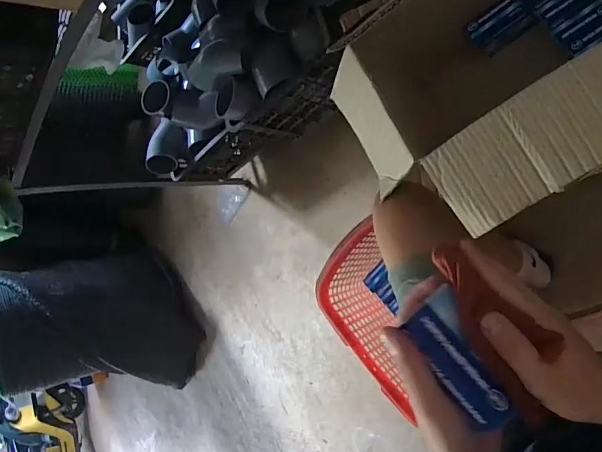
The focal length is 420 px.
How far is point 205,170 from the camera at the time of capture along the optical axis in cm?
123.4

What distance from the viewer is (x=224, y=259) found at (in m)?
1.548

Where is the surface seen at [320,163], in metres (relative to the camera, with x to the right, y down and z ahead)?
(0.054, -0.183, 1.249)

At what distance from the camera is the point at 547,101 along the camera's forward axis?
36.8 centimetres

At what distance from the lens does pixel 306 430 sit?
1.324 m

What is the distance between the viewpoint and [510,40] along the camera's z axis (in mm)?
572

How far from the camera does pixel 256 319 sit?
1.443m

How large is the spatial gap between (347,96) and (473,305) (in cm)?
40.8

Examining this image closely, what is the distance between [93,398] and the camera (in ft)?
8.609

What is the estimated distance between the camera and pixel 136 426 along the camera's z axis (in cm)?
224.9

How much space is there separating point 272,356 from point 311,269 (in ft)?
1.251

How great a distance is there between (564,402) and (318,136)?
3.511 feet

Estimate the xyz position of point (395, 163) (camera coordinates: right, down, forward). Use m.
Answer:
(0.117, -0.080, 0.523)

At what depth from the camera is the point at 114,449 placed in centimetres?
249.0

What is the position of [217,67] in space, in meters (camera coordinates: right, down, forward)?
(-0.205, -0.346, 0.889)
